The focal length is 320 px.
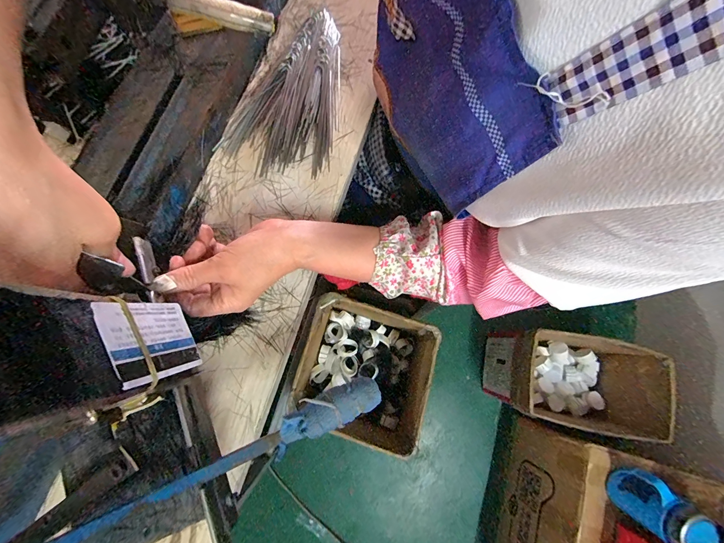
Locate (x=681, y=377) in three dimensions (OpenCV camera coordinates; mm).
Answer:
(748, 248, 746)

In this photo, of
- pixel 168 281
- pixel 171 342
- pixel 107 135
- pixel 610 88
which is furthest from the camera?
pixel 107 135

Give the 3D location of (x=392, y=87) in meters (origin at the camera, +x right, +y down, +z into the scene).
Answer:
(0.028, -0.169, 0.291)

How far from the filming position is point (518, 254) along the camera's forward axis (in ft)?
0.85

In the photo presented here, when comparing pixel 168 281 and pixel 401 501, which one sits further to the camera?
pixel 401 501

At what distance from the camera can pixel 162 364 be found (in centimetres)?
21.0

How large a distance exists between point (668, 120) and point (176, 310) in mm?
321

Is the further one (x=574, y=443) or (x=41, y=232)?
(x=574, y=443)

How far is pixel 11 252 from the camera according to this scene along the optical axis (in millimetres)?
158

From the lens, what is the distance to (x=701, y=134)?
132 mm

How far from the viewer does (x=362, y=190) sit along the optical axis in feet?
1.44

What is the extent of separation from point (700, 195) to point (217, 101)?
407 mm

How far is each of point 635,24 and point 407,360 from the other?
0.87 metres

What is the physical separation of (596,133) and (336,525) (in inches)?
41.42

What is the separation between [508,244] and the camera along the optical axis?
0.883 ft

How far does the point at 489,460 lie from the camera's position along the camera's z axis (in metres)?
0.92

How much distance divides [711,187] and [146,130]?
17.20 inches

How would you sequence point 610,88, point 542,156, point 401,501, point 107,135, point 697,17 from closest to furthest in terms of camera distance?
point 697,17 < point 610,88 < point 542,156 < point 107,135 < point 401,501

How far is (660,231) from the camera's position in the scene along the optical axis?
0.549 ft

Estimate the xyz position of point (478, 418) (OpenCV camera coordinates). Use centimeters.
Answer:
(34.5, 43.7, 94.5)

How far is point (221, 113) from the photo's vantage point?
36.6 centimetres

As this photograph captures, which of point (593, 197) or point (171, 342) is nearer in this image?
point (593, 197)

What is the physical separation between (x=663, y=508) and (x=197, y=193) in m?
0.93
